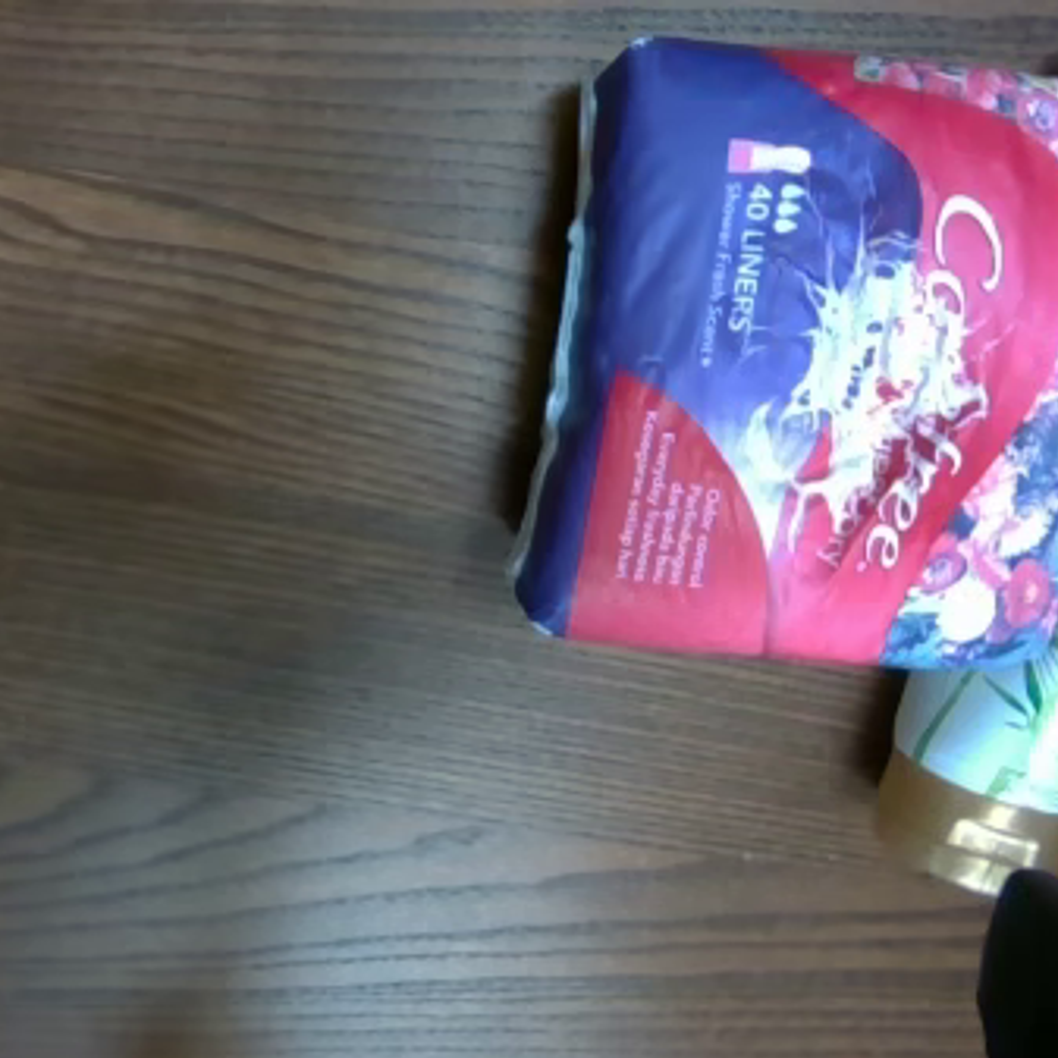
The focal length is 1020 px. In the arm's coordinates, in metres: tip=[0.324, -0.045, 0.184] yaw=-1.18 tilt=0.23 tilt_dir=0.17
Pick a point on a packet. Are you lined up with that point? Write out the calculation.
Packet: at (871, 221)
Spot straight below the gripper: (390, 528)
Gap right in the picture ≈ 0.098 m
Gap up in the picture ≈ 0.077 m
Picture right, in the arm's axes = (cos(yaw), sin(yaw)) = (cos(-1.18), sin(-1.18)) = (0.381, -0.925)
Picture up, in the arm's axes = (-sin(yaw), cos(yaw)) = (0.925, 0.381)
Move = gap right * picture right + gap up * picture up = 0.098 * (0.381, -0.925) + 0.077 * (0.925, 0.381) = (0.109, -0.061) m
New position = tip + move = (0.324, -0.045) + (0.109, -0.061) = (0.433, -0.106) m
Distance to move = sqrt(0.109^2 + (-0.061)^2) = 0.125 m
Lined up (within 0.02 m)? 0.125 >= 0.02, so no
